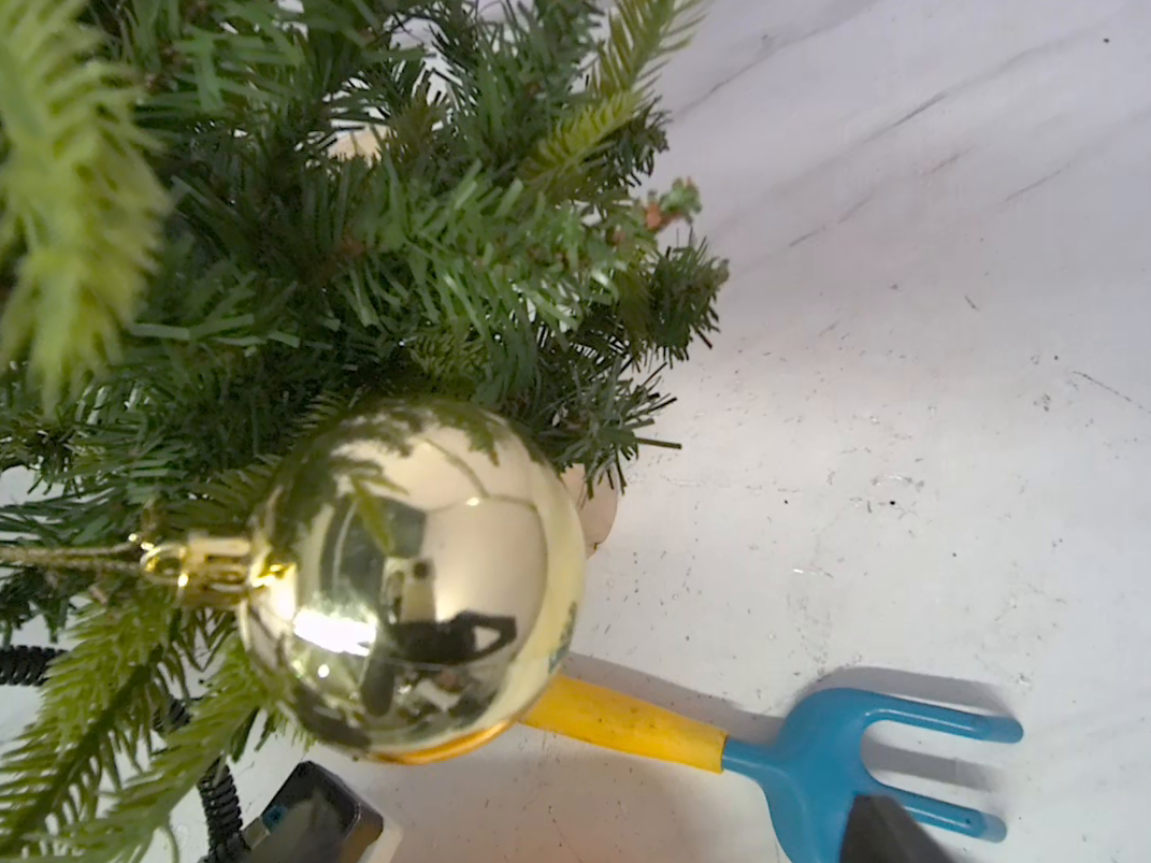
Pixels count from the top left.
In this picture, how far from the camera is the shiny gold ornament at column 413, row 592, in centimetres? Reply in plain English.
The shiny gold ornament at column 413, row 592 lies at roughly 11.2cm from the camera.
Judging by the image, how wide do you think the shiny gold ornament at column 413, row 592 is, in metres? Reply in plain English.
The shiny gold ornament at column 413, row 592 measures 0.053m across.
